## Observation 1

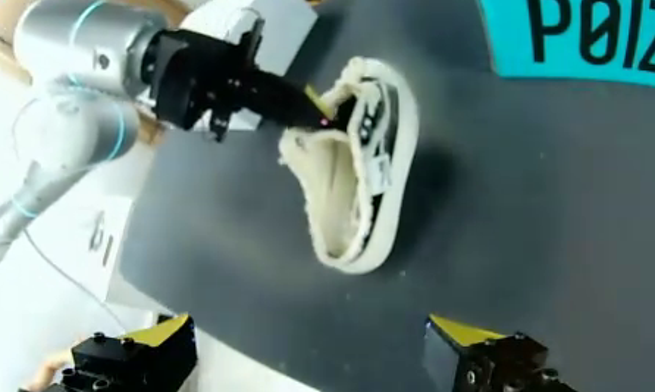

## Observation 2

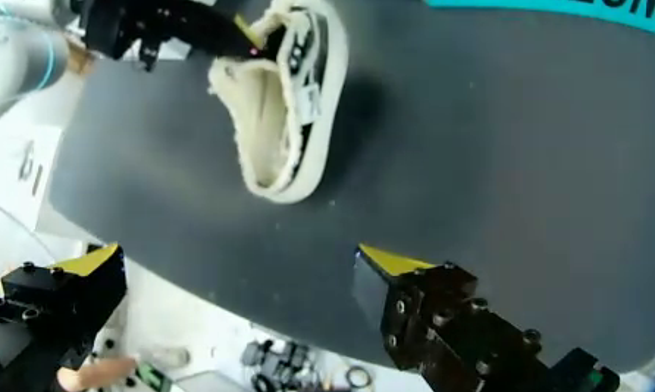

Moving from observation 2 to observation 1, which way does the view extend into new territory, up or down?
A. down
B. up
B.

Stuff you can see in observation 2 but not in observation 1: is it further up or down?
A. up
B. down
B.

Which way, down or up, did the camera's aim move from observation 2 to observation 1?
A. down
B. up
B.

